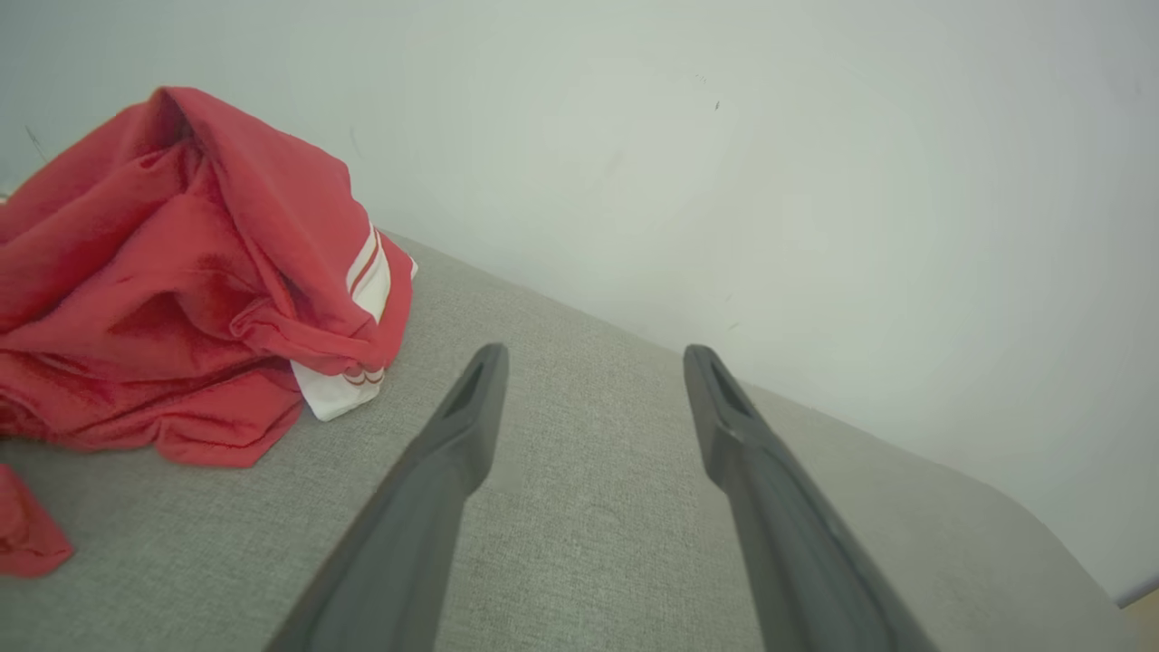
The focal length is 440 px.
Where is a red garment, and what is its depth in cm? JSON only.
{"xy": [191, 238], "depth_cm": 16.3}
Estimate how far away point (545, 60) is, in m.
0.503
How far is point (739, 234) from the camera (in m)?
0.590
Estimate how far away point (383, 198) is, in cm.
58.4
